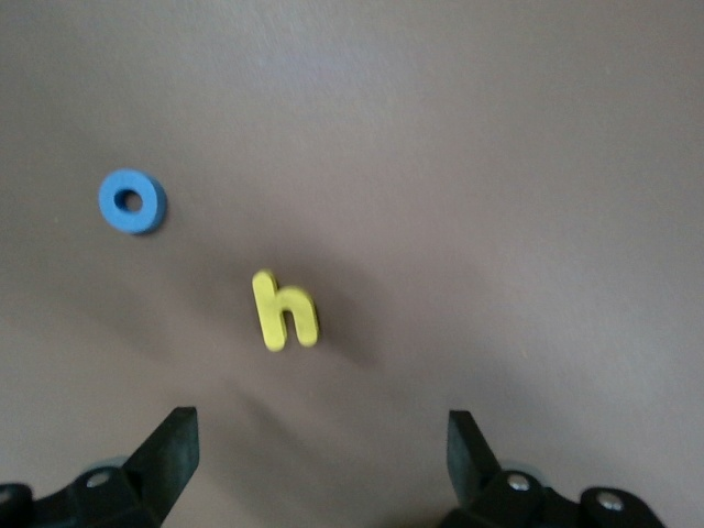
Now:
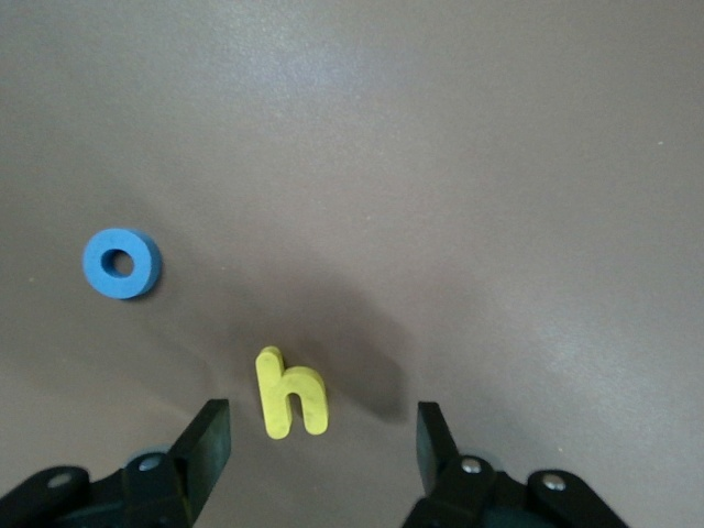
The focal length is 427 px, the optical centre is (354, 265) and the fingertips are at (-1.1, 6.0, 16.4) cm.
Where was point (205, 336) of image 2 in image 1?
[206, 265]
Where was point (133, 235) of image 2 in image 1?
[141, 176]
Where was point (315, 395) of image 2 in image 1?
[305, 309]
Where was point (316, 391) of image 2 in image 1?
[306, 306]
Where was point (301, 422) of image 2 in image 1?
[295, 336]
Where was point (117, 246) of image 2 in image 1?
[128, 186]
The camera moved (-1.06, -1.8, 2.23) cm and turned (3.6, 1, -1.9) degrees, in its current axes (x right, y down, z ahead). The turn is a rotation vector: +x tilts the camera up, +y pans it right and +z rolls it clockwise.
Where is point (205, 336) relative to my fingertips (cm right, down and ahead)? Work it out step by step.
In image 1: (206, 265)
Lens distortion: small
Without the rotation = (206, 265) rotated by (-3.6, -1, 1.9) degrees = (197, 287)
Disparity in y = 287 - 336 = -49 px
Pixels from centre = 287 - 265 = 22 px
Depth = (focal length * move down - pixels from centre * move ahead) / disparity = (427 * (-1.8) - 22 * 2.23) / (-49) = (-768.6 - 49.06) / (-49) = -817.66 / (-49) = 16.7 cm
Right of the camera = (x - centre x) * depth / focal length = (205 - 354) * 16.7 / 427 = -5.8 cm
Down from the camera = (y - centre y) * depth / focal length = (336 - 265) * 16.7 / 427 = 2.8 cm
Offset = (right, down, depth) - fingertips = (-5.8, 2.8, 16.7) - (-1.1, 6.0, 16.4) = (-4.7, -3.2, 0.3) cm
Between the fingers? no
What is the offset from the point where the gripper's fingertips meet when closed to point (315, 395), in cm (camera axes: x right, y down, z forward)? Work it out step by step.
In image 1: (305, 309)
Lens distortion: small
Without the rotation = (305, 309) rotated by (-3.6, -1, 1.9) degrees = (295, 335)
Disparity in y = 335 - 395 = -60 px
Pixels from centre = 335 - 265 = 70 px
Depth = (focal length * move down - pixels from centre * move ahead) / disparity = (427 * (-1.8) - 70 * 2.23) / (-60) = (-768.6 - 156.1) / (-60) = -924.7 / (-60) = 15.4 cm
Right of the camera = (x - centre x) * depth / focal length = (315 - 354) * 15.4 / 427 = -1.4 cm
Down from the camera = (y - centre y) * depth / focal length = (395 - 265) * 15.4 / 427 = 4.7 cm
Offset = (right, down, depth) - fingertips = (-1.4, 4.7, 15.4) - (-1.1, 6.0, 16.4) = (-0.3, -1.3, -1.0) cm
Between the fingers? maybe
